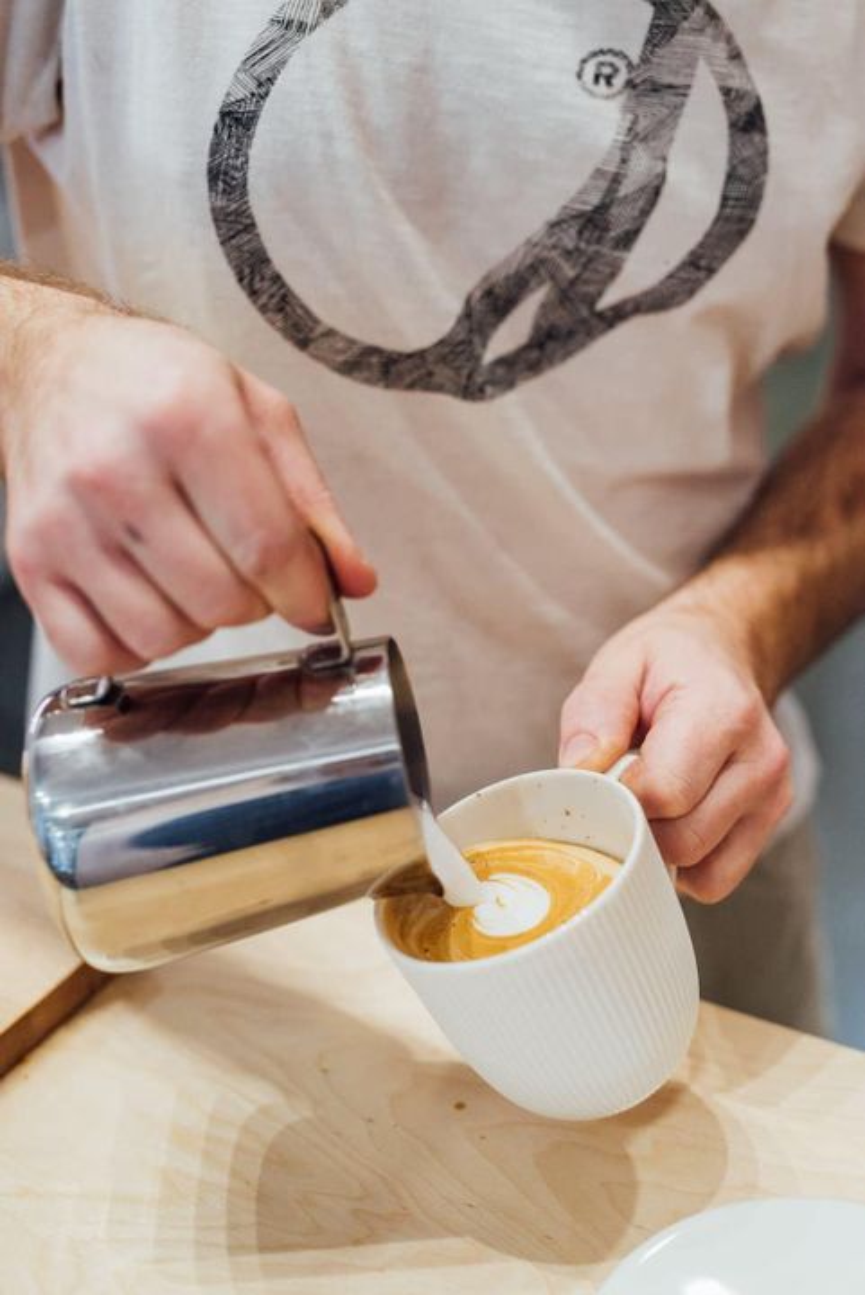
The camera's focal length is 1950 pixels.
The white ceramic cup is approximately 78 mm in width.
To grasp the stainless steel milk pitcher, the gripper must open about 70 mm.
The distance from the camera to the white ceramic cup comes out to 500 mm.
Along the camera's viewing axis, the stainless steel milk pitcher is 502 mm out.
